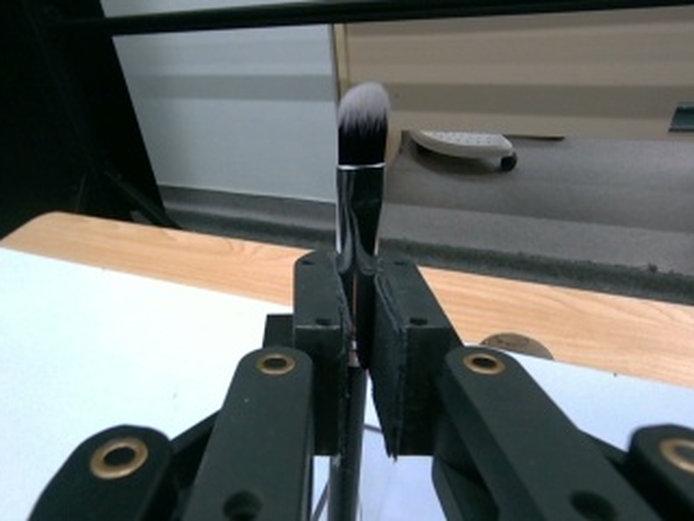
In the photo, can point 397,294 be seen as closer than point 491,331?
Yes

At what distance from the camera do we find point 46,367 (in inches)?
12.46

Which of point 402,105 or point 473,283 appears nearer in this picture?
point 473,283

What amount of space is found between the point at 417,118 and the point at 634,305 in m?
1.066

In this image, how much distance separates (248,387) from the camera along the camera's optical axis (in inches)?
2.52

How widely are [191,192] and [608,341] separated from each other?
1608mm

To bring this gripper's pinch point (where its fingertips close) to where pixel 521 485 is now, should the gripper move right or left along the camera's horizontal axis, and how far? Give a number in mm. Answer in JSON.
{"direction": "right", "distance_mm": 19}

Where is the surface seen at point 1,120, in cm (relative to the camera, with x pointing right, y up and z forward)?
(-94.0, 38.1, 119.9)

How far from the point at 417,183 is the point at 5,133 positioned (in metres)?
1.297

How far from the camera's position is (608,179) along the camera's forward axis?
1646 millimetres

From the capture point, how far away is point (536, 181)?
1.665 m

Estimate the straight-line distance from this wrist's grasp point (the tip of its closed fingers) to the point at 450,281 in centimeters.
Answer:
28.7

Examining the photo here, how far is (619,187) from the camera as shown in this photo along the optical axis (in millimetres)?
1590

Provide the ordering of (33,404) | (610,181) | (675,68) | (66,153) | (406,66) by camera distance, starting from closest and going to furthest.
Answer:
(33,404) → (675,68) → (406,66) → (66,153) → (610,181)

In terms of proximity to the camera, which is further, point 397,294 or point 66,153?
point 66,153

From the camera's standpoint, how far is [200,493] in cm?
4.7

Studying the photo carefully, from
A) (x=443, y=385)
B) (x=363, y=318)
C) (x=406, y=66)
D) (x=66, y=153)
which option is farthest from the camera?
(x=66, y=153)

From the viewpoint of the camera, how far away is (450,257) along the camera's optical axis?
4.478ft

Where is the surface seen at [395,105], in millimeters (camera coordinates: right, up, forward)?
(133, 431, 1321)

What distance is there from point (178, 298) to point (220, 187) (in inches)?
53.18

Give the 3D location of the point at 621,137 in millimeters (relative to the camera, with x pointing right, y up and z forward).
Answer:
(657, 295, 1185)

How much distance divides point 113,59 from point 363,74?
0.691m

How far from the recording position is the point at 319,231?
1.521m

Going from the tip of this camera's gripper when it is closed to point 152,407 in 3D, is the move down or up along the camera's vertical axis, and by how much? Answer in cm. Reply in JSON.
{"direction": "down", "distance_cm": 8.3}

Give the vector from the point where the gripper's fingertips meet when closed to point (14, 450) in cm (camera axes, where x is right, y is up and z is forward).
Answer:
(-19.9, -10.5, 15.1)

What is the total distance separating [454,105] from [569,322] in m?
1.044

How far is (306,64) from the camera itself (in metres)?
1.294
